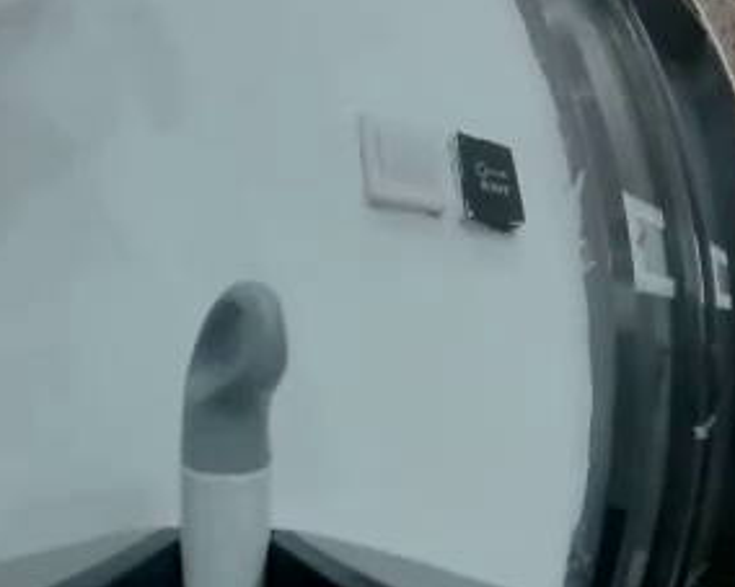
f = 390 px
### Range to the spot at pixel x=120, y=231 in m?
0.235

### Range to the spot at pixel x=231, y=583 in m?
0.081

### Range to the spot at pixel x=63, y=42 in m?
0.236

